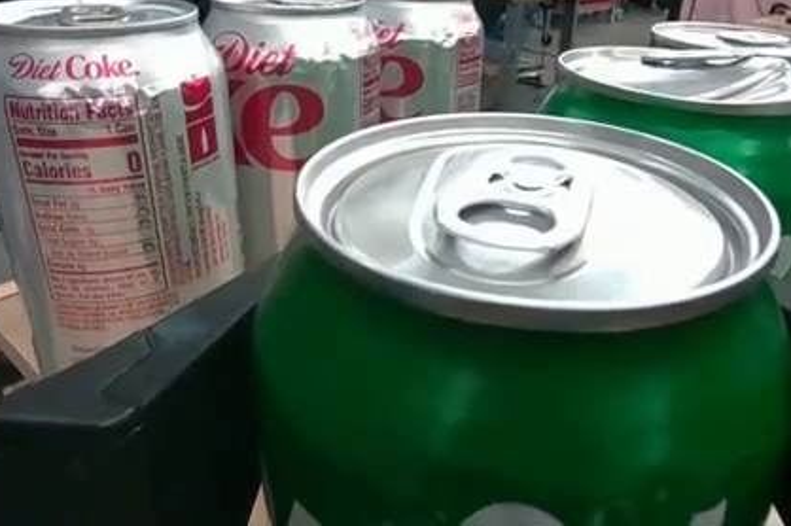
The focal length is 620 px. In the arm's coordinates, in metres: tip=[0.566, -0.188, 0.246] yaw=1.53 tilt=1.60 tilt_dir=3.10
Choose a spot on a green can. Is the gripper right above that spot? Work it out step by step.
Green can: pixel (527, 358)
Going straight down, the gripper lands at: (513, 282)
Gap right in the picture ~ -0.004 m
Gap up in the picture ~ -0.046 m
Picture right, in the arm's axes = (cos(yaw), sin(yaw)) = (cos(1.53), sin(1.53)) = (0.041, 0.999)
Picture up, in the arm's axes = (-sin(yaw), cos(yaw)) = (-0.999, 0.041)
Move = gap right * picture right + gap up * picture up = -0.004 * (0.041, 0.999) + (-0.046) * (-0.999, 0.041) = (0.046, -0.006) m
Target = tip + move = (0.566, -0.188) + (0.046, -0.006) = (0.612, -0.194) m
Length of the move = sqrt(0.046**2 + (-0.006)**2) = 0.046 m
Lined up (within 0.02 m)? 0.046 >= 0.02, so no
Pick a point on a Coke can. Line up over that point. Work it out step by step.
Coke can: pixel (422, 14)
Going straight down, the gripper lands at: (513, 282)
Gap right in the picture ~ -0.023 m
Gap up in the picture ~ 0.157 m
Picture right, in the arm's axes = (cos(yaw), sin(yaw)) = (cos(1.53), sin(1.53)) = (0.041, 0.999)
Picture up, in the arm's axes = (-sin(yaw), cos(yaw)) = (-0.999, 0.041)
Move = gap right * picture right + gap up * picture up = -0.023 * (0.041, 0.999) + 0.157 * (-0.999, 0.041) = (-0.158, -0.017) m
Target = tip + move = (0.566, -0.188) + (-0.158, -0.017) = (0.408, -0.205) m
Length of the move = sqrt((-0.158)**2 + (-0.017)**2) = 0.159 m
Lined up to begin with (within 0.02 m)? 0.159 >= 0.02, so no
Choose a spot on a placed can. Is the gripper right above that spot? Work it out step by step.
Placed can: pixel (725, 101)
Going straight down, the gripper lands at: (513, 282)
Gap right in the picture ~ 0.041 m
Gap up in the picture ~ 0.018 m
Picture right, in the arm's axes = (cos(yaw), sin(yaw)) = (cos(1.53), sin(1.53)) = (0.041, 0.999)
Picture up, in the arm's axes = (-sin(yaw), cos(yaw)) = (-0.999, 0.041)
Move = gap right * picture right + gap up * picture up = 0.041 * (0.041, 0.999) + 0.018 * (-0.999, 0.041) = (-0.016, 0.042) m
Target = tip + move = (0.566, -0.188) + (-0.016, 0.042) = (0.550, -0.146) m
Length of the move = sqrt((-0.016)**2 + 0.042**2) = 0.045 m
Lined up (within 0.02 m)? 0.045 >= 0.02, so no
